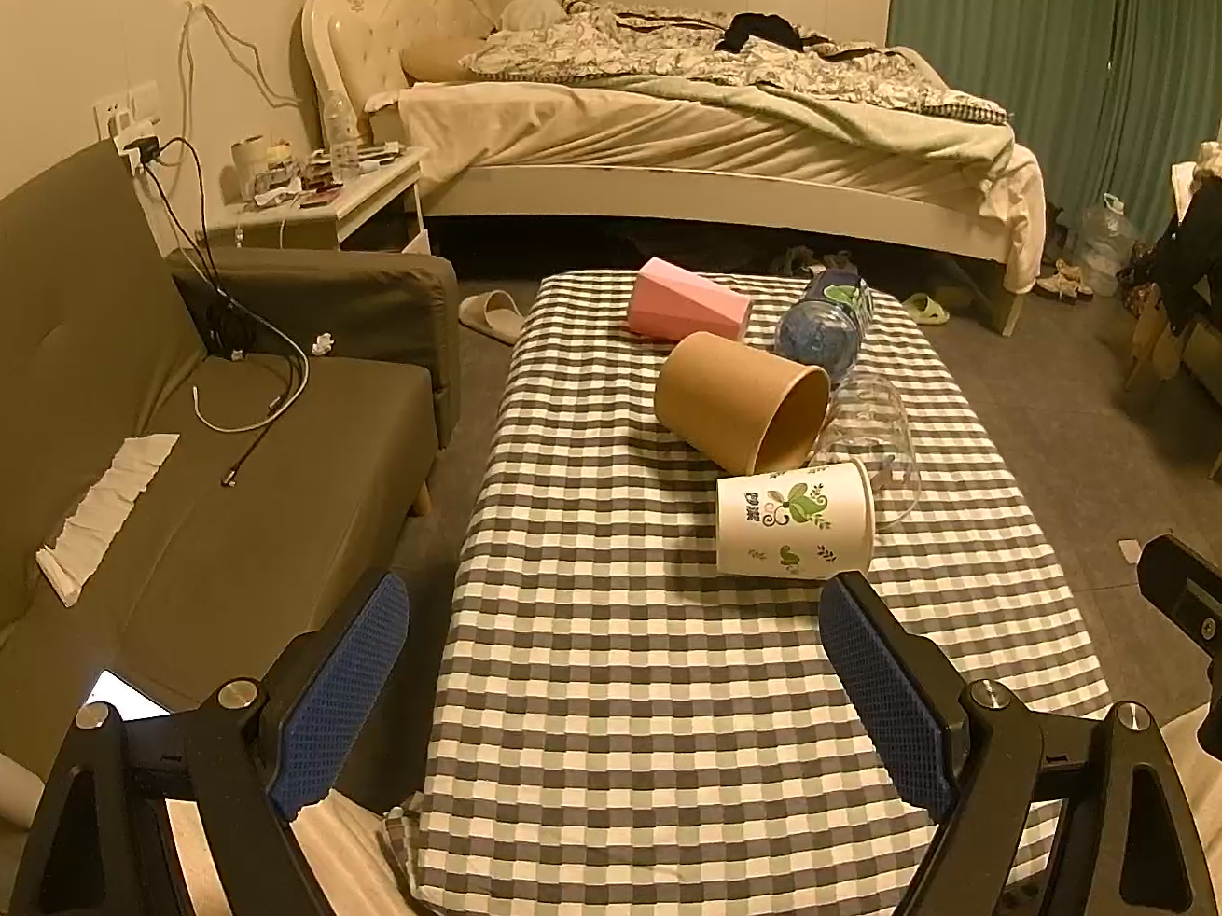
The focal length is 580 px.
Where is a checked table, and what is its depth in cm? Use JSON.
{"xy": [634, 715], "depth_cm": 25.1}
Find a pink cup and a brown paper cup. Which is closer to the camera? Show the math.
Pink cup: pixel (687, 312), depth ≈ 46.3 cm
Brown paper cup: pixel (742, 403), depth ≈ 32.5 cm
Compare the depths: 32.5 < 46.3
Answer: brown paper cup
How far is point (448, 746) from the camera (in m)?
0.23
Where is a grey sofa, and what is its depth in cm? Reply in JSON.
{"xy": [284, 520], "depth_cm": 59.1}
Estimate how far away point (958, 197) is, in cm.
129.8
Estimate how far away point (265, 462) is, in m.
0.66
